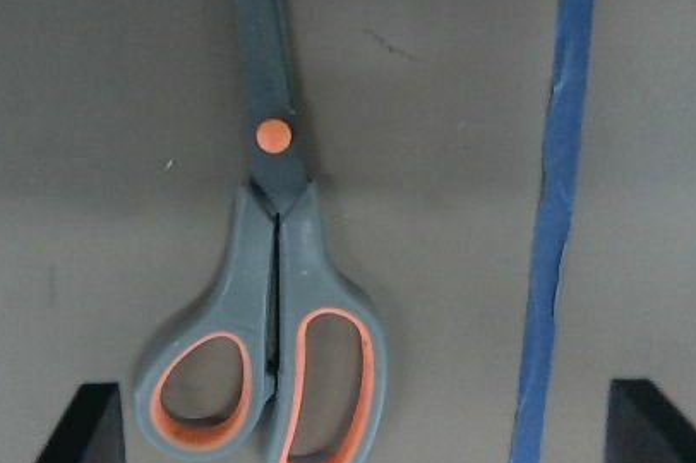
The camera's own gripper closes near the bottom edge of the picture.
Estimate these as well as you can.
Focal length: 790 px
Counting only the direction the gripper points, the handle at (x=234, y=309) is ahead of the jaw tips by 0.078 metres.
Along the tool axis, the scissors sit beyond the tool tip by 0.078 metres.
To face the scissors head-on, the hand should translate 0.018 metres to the left and 0.020 metres up.
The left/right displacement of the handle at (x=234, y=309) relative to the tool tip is 0.032 metres to the left.
